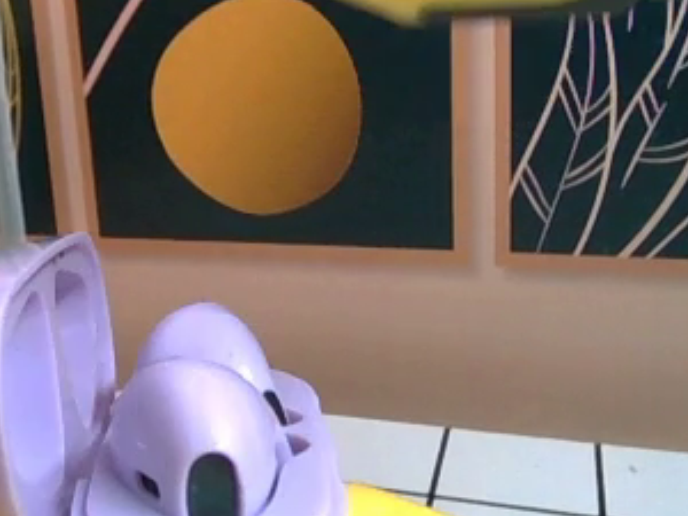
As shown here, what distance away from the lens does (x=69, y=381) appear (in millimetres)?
75

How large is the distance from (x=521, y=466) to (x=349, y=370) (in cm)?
18.2

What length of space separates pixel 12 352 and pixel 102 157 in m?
0.73

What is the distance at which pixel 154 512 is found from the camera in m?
0.06

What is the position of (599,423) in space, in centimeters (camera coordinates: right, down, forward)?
(19.0, 12.4, 73.3)

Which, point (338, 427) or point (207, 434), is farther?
point (338, 427)

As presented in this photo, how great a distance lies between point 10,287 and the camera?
0.07 m

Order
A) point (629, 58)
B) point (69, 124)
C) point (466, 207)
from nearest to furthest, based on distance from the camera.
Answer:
point (629, 58) → point (466, 207) → point (69, 124)

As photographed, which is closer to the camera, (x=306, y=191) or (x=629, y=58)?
(x=629, y=58)

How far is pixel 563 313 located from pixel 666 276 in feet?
0.25

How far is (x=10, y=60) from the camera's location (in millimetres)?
759

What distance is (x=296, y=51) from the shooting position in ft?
2.31

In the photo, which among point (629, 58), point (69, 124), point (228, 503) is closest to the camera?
point (228, 503)

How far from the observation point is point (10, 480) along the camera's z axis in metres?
0.06

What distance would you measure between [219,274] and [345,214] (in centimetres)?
12.4

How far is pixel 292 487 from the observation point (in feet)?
0.21

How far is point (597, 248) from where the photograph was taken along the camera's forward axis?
2.292 ft

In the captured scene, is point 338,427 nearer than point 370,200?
Yes

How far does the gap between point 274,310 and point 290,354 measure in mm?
40

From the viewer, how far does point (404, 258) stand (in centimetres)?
73.3

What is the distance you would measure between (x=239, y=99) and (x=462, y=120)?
0.577 feet

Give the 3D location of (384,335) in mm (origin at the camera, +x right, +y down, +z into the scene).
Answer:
(30, 62, 753)

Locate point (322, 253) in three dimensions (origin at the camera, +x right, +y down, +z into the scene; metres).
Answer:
(-0.019, -0.004, 0.748)
